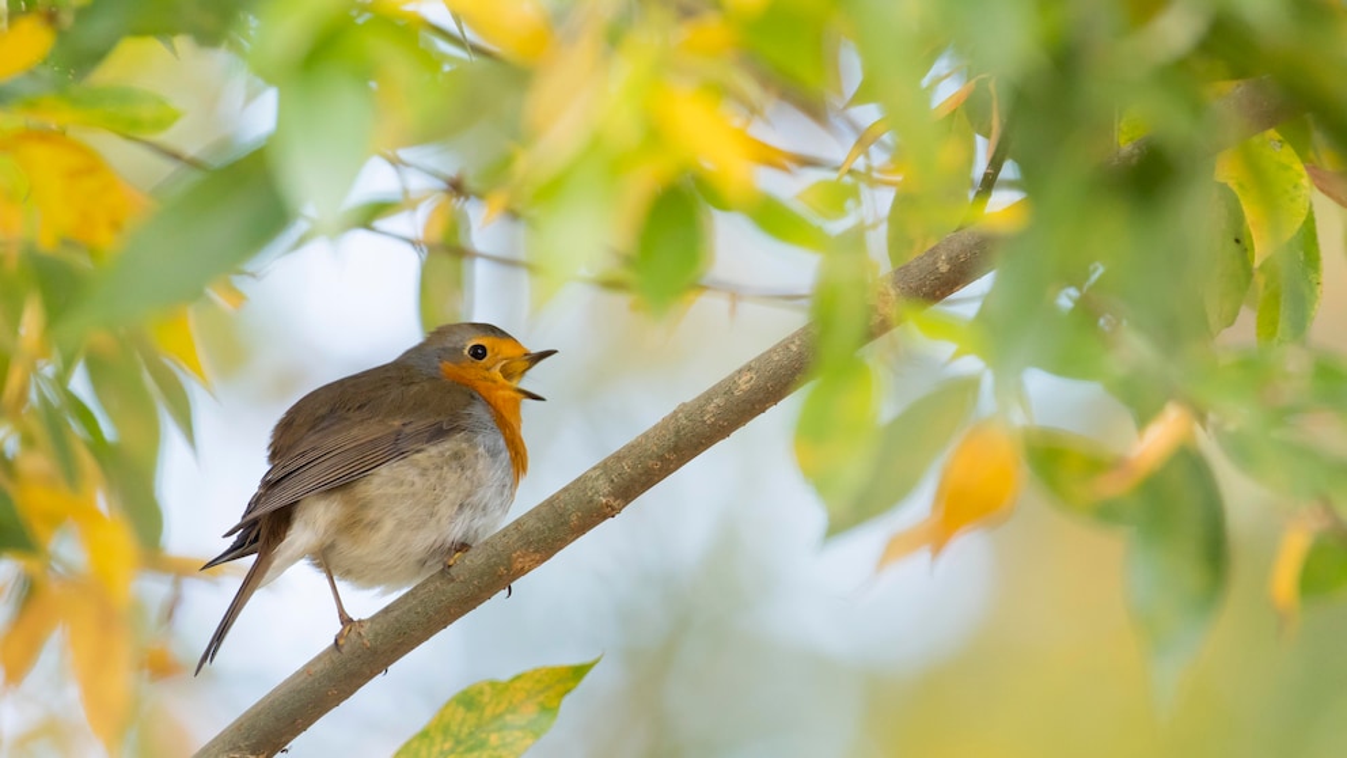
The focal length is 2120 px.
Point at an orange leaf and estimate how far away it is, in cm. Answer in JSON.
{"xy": [101, 660], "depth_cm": 53.3}
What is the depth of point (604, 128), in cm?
41.9
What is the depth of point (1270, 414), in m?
0.429
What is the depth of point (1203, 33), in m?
0.416
